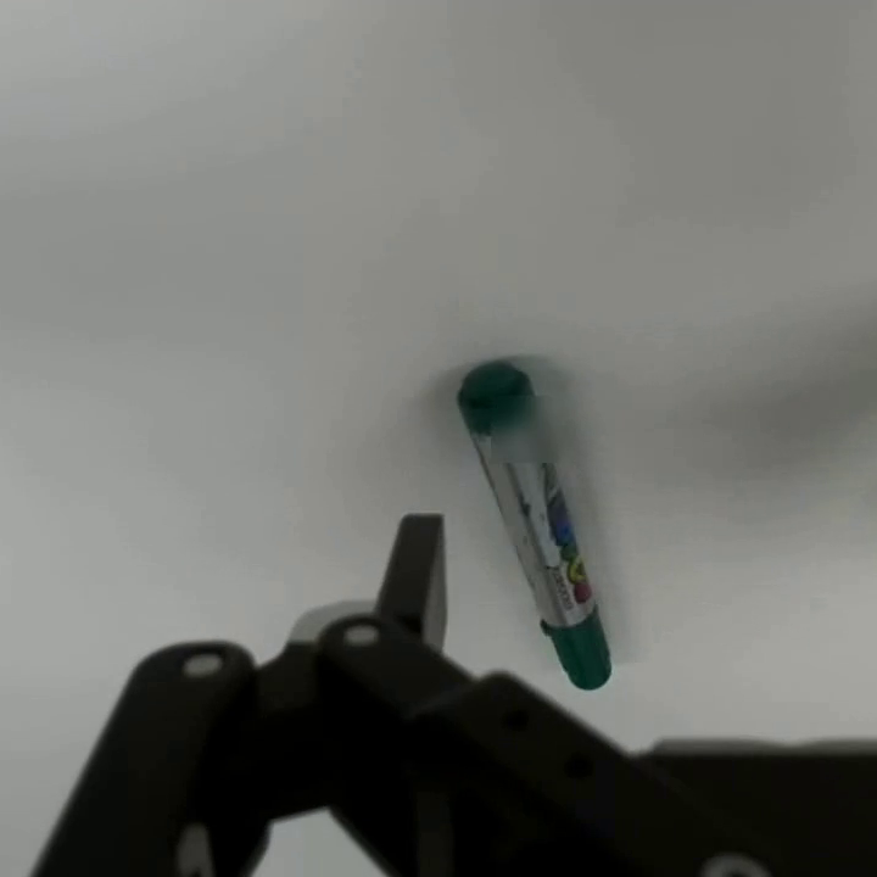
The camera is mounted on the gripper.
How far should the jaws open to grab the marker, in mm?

19 mm

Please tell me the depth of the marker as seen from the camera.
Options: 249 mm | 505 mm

249 mm

